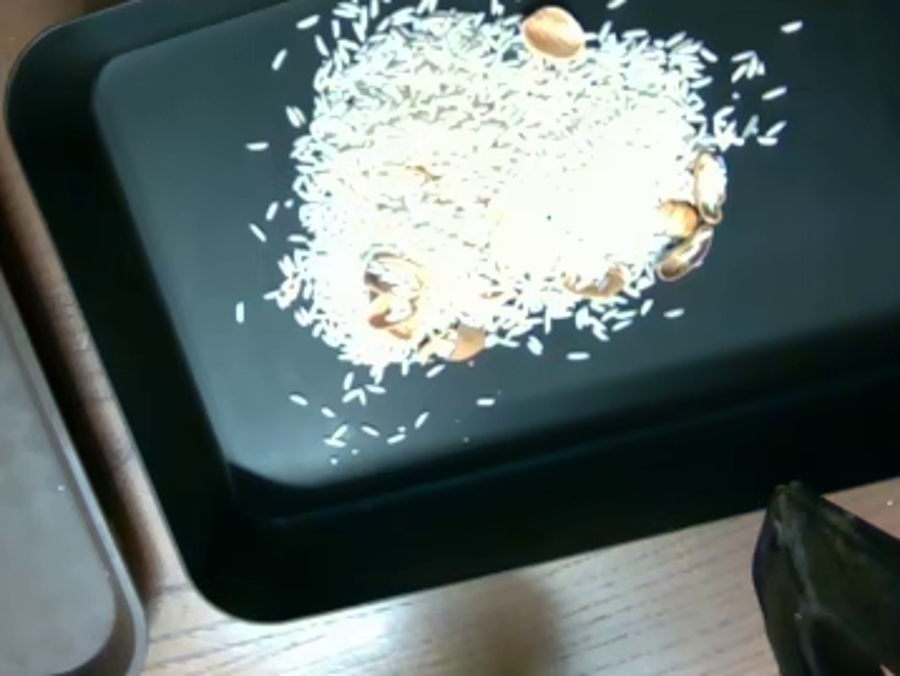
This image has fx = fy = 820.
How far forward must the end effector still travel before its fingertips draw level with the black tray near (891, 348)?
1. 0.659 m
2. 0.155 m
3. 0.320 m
2. 0.155 m
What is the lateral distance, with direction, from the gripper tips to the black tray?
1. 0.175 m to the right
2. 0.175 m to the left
1. 0.175 m to the right
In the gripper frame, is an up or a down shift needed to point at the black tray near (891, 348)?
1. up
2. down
2. down
